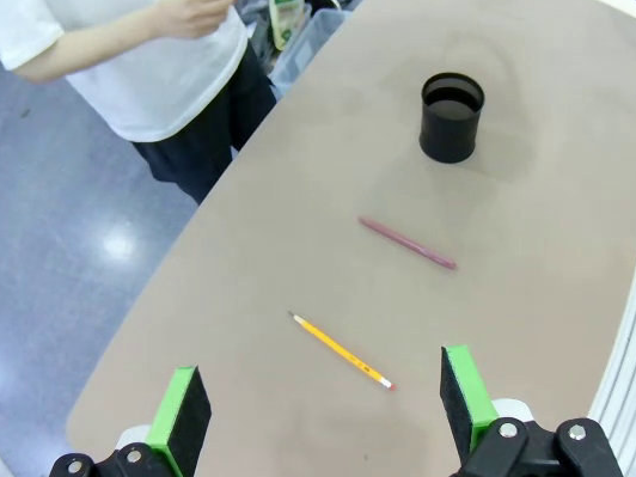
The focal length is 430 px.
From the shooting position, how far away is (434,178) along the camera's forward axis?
58.6 cm

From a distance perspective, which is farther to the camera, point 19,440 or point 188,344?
point 19,440

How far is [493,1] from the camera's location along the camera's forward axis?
2.365 feet

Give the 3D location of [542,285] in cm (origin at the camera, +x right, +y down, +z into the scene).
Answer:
(28.4, 5.8, 49.8)

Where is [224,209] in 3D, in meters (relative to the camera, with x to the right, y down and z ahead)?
(-0.137, -0.042, 0.625)

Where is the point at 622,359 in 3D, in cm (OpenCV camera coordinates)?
(48.5, 19.0, 55.3)

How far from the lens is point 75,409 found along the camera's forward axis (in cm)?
53.5

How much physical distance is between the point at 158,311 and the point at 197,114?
0.445 meters

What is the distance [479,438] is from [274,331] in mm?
453

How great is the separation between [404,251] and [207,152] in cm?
58.0

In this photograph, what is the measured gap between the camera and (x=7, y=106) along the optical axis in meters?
2.505

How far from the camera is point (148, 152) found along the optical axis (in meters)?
0.901

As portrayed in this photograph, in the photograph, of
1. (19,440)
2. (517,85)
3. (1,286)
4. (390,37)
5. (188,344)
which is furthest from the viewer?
(1,286)

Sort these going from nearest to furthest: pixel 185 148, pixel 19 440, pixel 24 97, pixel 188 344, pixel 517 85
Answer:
pixel 188 344
pixel 517 85
pixel 185 148
pixel 19 440
pixel 24 97

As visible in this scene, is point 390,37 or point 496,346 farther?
point 390,37

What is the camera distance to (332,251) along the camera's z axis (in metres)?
0.568

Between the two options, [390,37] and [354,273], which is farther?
[390,37]

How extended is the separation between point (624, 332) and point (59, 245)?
2208 millimetres

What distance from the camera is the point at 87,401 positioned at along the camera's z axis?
53.9cm

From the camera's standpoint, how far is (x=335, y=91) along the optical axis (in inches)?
26.85

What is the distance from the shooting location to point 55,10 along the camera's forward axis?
1.683 feet

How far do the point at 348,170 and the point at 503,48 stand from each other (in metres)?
0.373

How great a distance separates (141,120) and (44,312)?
146.2 centimetres
